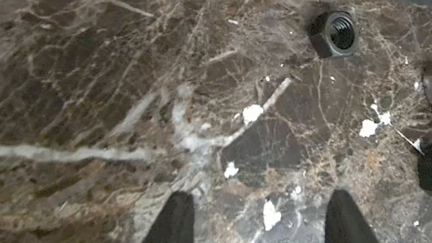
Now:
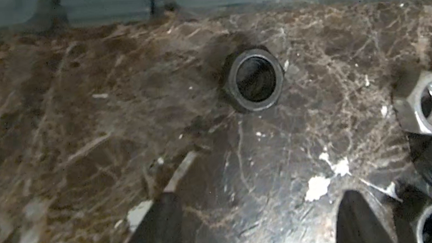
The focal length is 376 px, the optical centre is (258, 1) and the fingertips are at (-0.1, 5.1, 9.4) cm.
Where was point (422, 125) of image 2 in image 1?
out of view
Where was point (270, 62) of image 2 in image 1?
[351, 24]
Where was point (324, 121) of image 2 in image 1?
[376, 81]
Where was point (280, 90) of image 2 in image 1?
[357, 45]
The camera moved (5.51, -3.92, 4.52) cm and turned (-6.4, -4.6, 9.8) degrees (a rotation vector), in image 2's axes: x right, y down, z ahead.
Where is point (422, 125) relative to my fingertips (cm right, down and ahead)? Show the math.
Same point in image 1: out of view, so can't triangulate
Estimated depth ≈ 14.7 cm
Right of the camera ≈ 6.4 cm
Down from the camera ≈ 4.5 cm
From the fingertips = (right, down, depth) − fingertips = (6.4, 4.5, 14.7) − (-0.1, 5.1, 9.4) = (6.5, -0.6, 5.3) cm
If I closed now, would that point be between the fingertips? no
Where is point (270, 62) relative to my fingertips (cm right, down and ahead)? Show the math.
Same point in image 1: (351, 24)
Lens distortion: small
Without the rotation = (351, 24) rotated by (6.4, 4.6, -9.8) degrees = (383, -37)
Shift in x = 383 − 270 = 113 px
Pixels from centre = 383 − 258 = 125 px
Depth = (focal length × move right − pixels from centre × move ahead) ÷ shift = (376 × 5.51 − 125 × 4.52) ÷ 113 = (2071.76 − 565) ÷ 113 = 1506.76 ÷ 113 = 13.3 cm
Right of the camera ≈ 0.4 cm
Down from the camera ≈ 2.0 cm
From the fingertips = (right, down, depth) − fingertips = (0.4, 2.0, 13.3) − (-0.1, 5.1, 9.4) = (0.5, -3.1, 3.9) cm
If I closed now, would that point be between the fingertips? no
